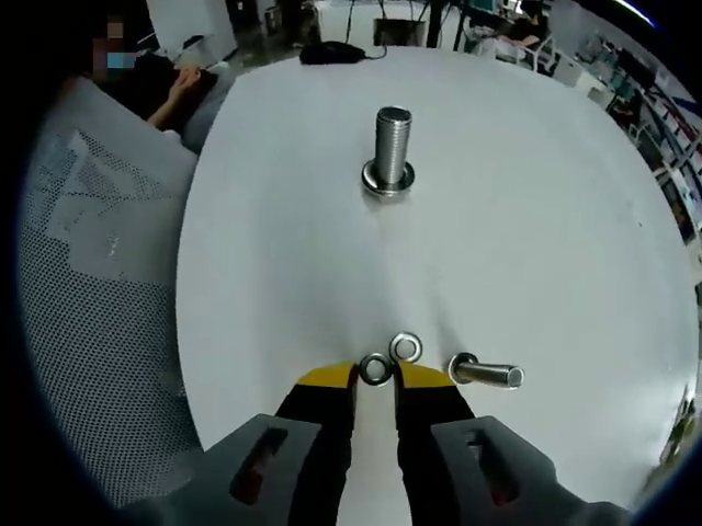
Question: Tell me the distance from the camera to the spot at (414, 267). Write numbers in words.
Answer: Fourteen centimetres

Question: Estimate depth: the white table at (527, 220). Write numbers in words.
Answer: Sixteen centimetres

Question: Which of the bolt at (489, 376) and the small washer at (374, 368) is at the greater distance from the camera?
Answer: The small washer

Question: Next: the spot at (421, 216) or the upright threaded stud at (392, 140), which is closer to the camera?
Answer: The upright threaded stud at (392, 140)

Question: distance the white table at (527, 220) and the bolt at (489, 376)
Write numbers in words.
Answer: Fourteen centimetres

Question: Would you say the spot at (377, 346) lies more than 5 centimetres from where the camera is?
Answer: Yes

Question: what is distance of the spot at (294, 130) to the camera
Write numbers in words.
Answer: Twenty centimetres

